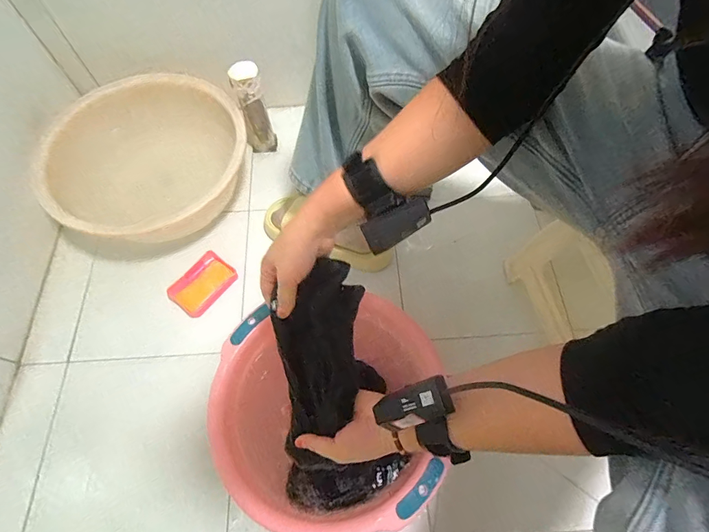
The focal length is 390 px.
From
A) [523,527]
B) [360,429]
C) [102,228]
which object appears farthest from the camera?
[102,228]

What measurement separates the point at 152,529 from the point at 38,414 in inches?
11.22

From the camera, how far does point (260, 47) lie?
2.745ft

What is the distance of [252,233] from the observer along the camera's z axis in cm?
81.9

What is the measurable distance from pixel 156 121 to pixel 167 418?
1.971ft

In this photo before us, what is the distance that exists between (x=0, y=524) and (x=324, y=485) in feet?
1.66

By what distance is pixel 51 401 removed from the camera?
0.67 m

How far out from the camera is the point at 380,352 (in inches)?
24.24

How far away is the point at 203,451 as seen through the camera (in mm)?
616

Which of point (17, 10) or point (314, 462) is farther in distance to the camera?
point (17, 10)

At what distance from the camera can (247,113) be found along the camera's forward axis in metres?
0.79

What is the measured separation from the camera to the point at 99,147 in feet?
2.54

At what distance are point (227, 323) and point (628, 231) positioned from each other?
627 mm

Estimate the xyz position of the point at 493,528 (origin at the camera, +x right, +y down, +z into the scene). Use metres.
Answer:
(0.203, 0.382, 0.570)

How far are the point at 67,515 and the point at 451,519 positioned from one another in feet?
1.87

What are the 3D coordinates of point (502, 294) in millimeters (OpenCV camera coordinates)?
(282, 54, 745)

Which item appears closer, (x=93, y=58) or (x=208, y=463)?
(x=208, y=463)

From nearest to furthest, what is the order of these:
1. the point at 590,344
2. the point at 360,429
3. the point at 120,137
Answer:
1. the point at 590,344
2. the point at 360,429
3. the point at 120,137

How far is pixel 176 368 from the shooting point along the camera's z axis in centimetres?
67.8

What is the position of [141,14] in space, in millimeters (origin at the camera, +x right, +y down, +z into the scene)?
(-431, -509, 794)

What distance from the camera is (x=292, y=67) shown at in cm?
89.9

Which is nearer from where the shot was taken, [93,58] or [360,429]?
[360,429]

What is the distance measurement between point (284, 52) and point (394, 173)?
648 mm
